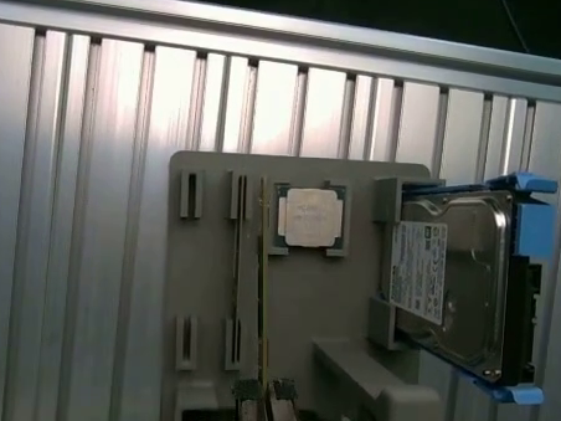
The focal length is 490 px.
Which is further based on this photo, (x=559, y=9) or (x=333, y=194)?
(x=559, y=9)

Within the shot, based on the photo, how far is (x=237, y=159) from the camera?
0.373 m

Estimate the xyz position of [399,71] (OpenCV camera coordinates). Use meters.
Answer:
(0.094, -0.111, 0.407)

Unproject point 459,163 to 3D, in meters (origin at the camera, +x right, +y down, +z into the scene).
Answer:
(0.147, -0.038, 0.417)

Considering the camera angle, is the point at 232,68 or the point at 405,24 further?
the point at 405,24

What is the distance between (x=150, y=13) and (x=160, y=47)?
0.026 meters

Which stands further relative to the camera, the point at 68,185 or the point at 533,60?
the point at 533,60

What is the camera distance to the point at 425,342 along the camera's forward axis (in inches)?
12.82

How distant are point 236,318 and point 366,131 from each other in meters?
0.180

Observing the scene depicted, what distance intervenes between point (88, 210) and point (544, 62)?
391 mm

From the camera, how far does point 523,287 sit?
256 mm

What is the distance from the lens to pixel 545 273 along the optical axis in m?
0.434

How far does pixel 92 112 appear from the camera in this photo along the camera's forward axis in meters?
0.356

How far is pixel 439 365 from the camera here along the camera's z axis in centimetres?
41.5

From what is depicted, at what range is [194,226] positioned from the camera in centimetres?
36.4

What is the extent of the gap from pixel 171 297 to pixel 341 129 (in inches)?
7.35

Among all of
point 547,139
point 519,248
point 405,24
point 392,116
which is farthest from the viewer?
point 405,24

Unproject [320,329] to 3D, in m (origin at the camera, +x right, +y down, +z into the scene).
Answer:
(0.031, 0.094, 0.384)

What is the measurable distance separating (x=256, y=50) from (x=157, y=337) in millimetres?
233

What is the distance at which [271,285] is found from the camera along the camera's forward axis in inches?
14.78

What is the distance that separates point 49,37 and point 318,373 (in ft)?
1.068

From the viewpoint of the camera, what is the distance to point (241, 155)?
37.4 cm

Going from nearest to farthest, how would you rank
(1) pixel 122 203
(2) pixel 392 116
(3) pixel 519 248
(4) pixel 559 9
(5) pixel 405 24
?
(3) pixel 519 248, (1) pixel 122 203, (2) pixel 392 116, (5) pixel 405 24, (4) pixel 559 9
